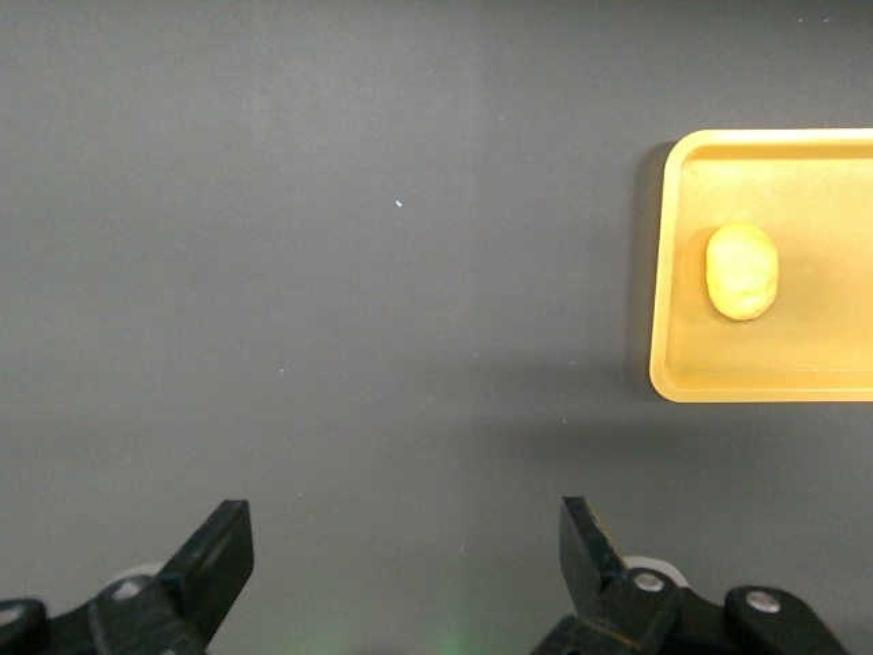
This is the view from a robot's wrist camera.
<question>If the robot was trying to centre the potato, did its aim overshoot to the right?</question>
<answer>No.</answer>
<question>If the camera had to face away from the potato, which way would it rotate, left or right?</question>
<answer>Left.</answer>
